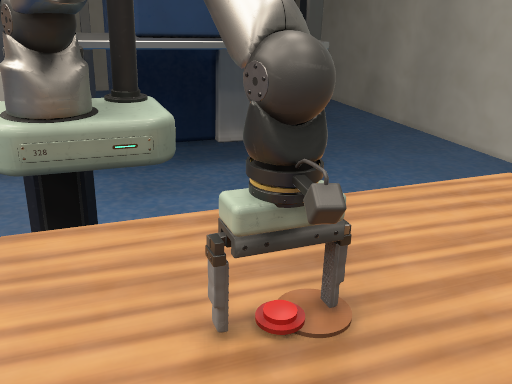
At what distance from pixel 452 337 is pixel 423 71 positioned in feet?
14.48

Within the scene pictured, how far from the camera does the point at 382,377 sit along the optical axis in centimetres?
42.0

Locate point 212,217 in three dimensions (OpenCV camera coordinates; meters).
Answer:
(-0.065, 0.038, 0.722)

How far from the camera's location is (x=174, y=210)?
2648 mm

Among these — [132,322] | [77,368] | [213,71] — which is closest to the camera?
[77,368]

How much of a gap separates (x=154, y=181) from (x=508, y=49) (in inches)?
109.50

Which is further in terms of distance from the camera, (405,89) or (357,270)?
(405,89)

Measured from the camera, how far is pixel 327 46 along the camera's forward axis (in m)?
3.24

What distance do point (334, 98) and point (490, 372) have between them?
5.73m

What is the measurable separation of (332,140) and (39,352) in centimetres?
386.2

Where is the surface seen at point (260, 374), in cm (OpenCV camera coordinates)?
(0.4, 15.8, 41.9)

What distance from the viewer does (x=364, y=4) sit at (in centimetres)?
519.8

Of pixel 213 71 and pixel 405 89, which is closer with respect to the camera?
pixel 213 71

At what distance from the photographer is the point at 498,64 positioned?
3722mm

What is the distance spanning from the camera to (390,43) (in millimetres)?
4871

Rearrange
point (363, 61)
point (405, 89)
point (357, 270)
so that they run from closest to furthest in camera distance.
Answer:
1. point (357, 270)
2. point (405, 89)
3. point (363, 61)

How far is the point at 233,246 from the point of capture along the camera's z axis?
419 mm

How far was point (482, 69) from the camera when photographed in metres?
3.87

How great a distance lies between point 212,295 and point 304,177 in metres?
0.14

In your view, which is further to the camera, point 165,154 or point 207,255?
point 165,154

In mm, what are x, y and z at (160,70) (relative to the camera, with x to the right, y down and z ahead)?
(-719, -914, 3643)

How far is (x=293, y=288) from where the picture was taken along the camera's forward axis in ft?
1.80

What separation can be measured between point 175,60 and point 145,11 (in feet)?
2.45
